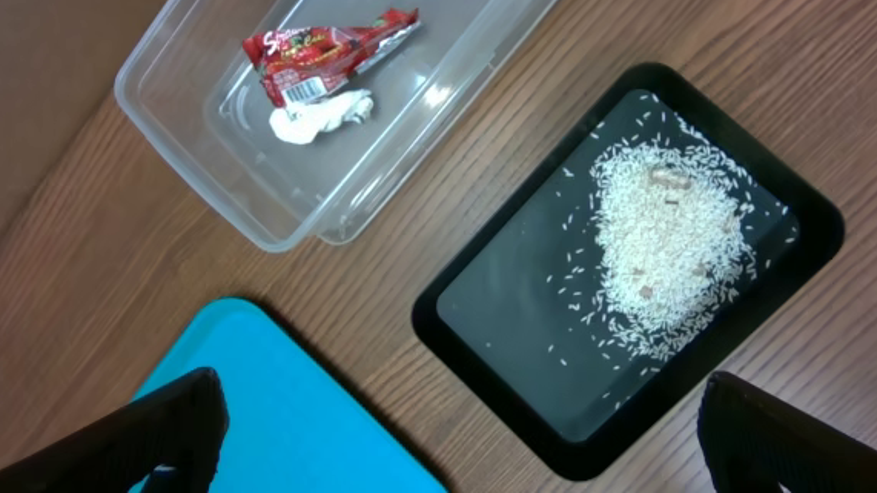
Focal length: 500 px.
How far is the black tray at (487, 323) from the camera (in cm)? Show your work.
True size ≈ 29.4 cm
Edges: (487, 406), (753, 140)
Size in pixels = √((753 − 487)² + (406 − 140)²) = 376 px
Depth = focal length × true size / size in pixels = 500 × 29.4 / 376 = 39.1 cm
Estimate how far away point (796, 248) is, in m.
0.37
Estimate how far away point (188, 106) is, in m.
0.42
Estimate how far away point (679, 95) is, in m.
0.38
